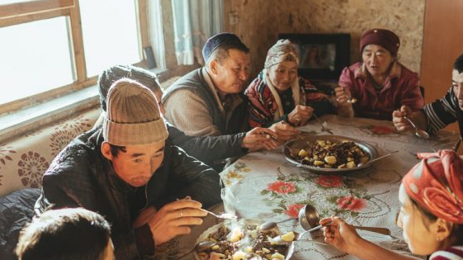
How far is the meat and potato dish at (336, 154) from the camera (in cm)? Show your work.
Opposite edges: (292, 155), (370, 158)
True size ≈ 36.5 cm
Size in the image = √((370 - 292)² + (158 - 155)²) = 78 px
Focal length ≈ 500 px
Distance from the camera = focal length · true size / size in the image = 500 · 36.5 / 78 = 234.0 cm
